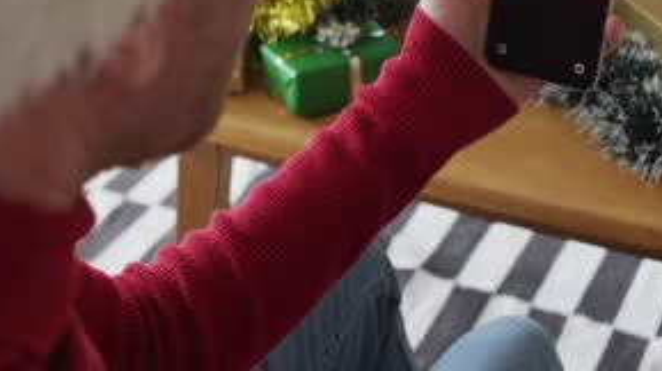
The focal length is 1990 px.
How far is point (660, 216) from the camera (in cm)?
136.5
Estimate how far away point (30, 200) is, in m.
0.976
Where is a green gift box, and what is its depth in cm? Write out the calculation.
Position in the image: (324, 69)
Edge pixels: (266, 85), (399, 49)
Apparent size = √((399 - 266)² + (85 - 49)²) = 138 px
True size ≈ 10.3 cm
Distance from the camera = focal length × true size / apparent size = 1990 × 10.3 / 138 = 148.5 cm
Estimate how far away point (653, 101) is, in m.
1.422
